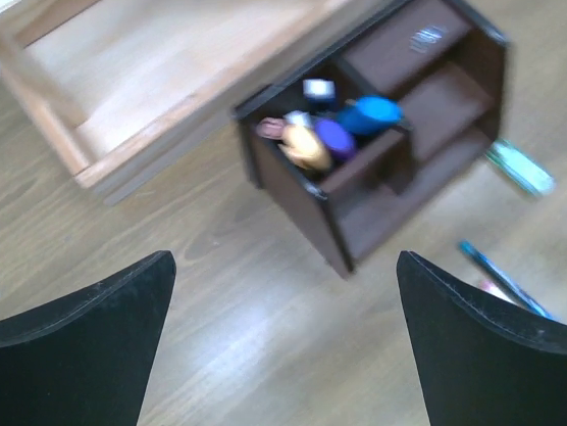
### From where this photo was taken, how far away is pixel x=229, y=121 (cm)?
about 42.1 centimeters

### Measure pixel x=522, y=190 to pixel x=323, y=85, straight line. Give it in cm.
about 25.5 centimeters

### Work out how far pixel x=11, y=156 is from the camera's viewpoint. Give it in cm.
about 42.4 centimeters

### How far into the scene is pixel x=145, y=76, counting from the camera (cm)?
about 43.8 centimeters

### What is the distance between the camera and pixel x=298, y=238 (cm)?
about 38.1 centimeters

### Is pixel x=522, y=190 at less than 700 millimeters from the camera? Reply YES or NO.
YES

